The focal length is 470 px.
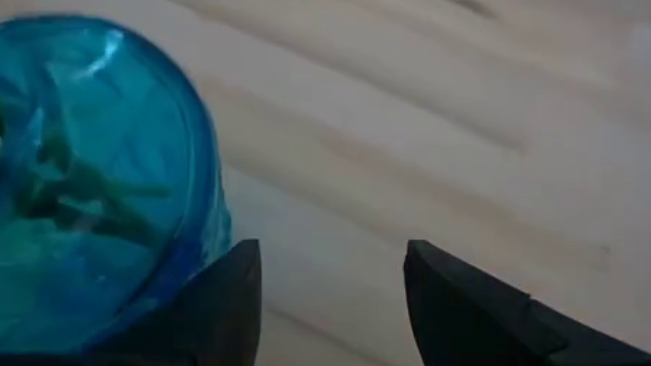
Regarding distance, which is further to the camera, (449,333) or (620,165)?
(620,165)

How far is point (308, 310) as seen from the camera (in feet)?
0.485

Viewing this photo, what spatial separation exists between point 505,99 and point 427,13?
0.045 metres

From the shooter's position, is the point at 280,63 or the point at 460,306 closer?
the point at 460,306

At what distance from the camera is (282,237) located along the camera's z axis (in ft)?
0.507

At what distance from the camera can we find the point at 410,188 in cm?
16.2

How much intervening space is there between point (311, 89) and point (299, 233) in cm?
5.4

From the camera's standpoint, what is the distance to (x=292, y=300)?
0.487ft

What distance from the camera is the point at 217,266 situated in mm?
86

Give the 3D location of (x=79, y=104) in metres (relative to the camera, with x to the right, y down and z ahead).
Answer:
(-0.047, -0.015, 0.085)

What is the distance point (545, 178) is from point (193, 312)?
0.449ft

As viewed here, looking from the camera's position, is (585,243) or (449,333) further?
(585,243)

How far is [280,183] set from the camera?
16.0 cm

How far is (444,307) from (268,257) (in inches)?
3.04

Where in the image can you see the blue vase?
(17, 191)

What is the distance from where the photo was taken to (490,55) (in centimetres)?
17.9

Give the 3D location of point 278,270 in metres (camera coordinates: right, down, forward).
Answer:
(-0.016, 0.028, 0.151)

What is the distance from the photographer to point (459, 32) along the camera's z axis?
7.17 inches
